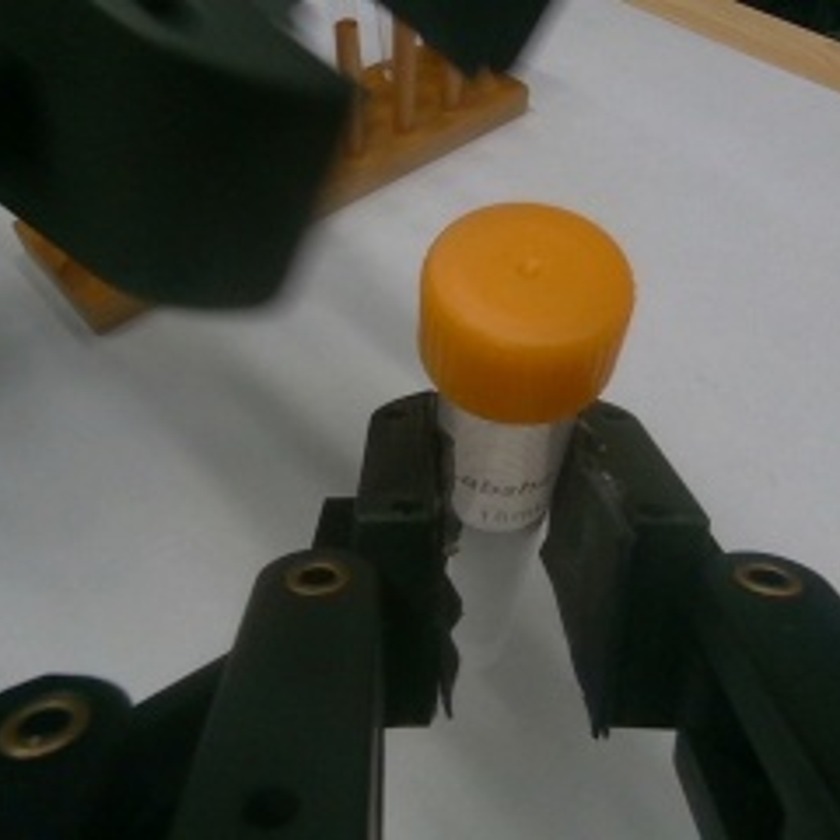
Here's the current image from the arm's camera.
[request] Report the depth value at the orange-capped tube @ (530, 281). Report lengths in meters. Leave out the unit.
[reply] 0.057
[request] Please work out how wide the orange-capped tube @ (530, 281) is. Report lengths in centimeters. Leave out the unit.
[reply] 1.5
